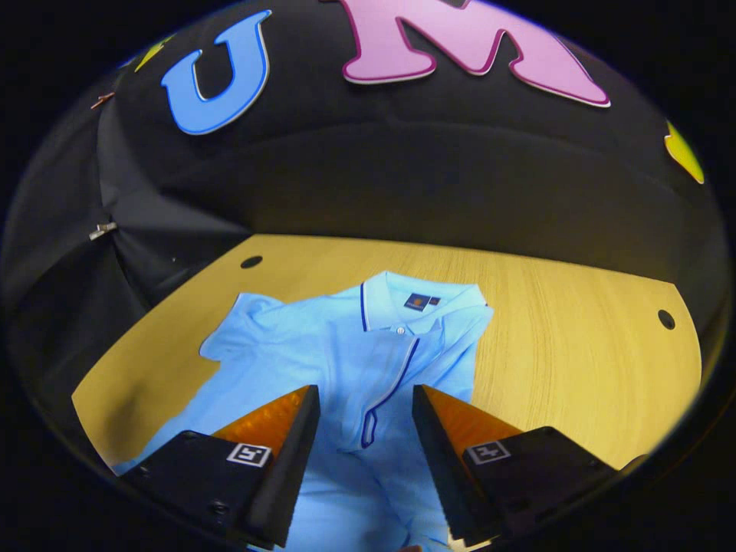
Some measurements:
**Question:** The shirt near (330, 345) — depth?
**Answer:** 27.4 centimeters

**Question:** What's the distance from my viewpoint to the booth wall near (407, 176)?
**Answer:** 33.6 centimeters

**Question:** Estimate how far from the lens point (432, 369) is.
**Answer:** 23.0 centimeters

**Question:** How far away from the viewer does point (367, 455) sit?
**Answer:** 15.8 centimeters

**Question:** Which of point (545, 216) or point (520, 134) is the shorter distance from the camera?
**Answer:** point (520, 134)

**Question:** what's the real distance the booth wall near (407, 176) to point (468, 126)
**Answer:** 12.9 centimeters

